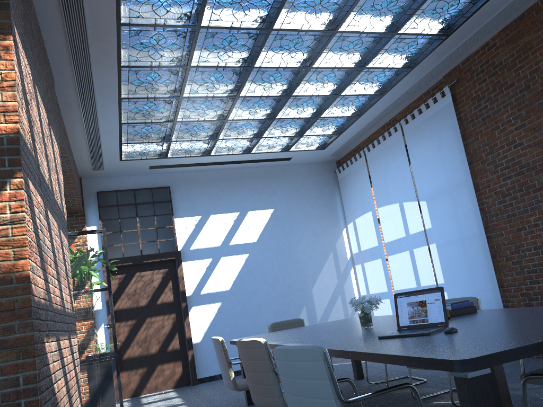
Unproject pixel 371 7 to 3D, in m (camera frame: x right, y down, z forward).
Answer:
(1.05, -2.25, 4.92)

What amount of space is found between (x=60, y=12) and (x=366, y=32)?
3193 mm

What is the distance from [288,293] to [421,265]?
109 inches

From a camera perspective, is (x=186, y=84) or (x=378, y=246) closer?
(x=186, y=84)

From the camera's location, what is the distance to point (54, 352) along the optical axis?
314cm

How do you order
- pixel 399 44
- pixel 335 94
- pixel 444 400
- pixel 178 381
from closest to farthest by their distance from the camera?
pixel 444 400 → pixel 399 44 → pixel 335 94 → pixel 178 381

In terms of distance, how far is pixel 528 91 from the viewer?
5.51m

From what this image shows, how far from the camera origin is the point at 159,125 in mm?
6960

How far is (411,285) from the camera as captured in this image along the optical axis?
26.2 feet

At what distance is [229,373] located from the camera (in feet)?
16.0

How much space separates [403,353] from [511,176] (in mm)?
4375

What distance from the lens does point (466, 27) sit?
5.60 m

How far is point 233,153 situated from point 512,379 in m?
5.78

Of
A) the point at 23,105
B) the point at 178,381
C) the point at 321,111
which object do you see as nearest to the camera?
the point at 23,105

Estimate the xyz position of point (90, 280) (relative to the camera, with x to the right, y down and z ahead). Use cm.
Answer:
(-225, 72, 586)

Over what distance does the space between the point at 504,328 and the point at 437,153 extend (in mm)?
4786

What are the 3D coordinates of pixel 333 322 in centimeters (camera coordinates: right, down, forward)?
(82, 132, 617)

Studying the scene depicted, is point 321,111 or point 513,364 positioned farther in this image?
point 321,111

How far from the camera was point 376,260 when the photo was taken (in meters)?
8.96

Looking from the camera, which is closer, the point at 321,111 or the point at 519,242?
the point at 519,242

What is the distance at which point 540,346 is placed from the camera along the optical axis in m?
2.02

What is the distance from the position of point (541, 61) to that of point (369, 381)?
4340mm

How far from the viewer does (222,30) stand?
4.88 metres
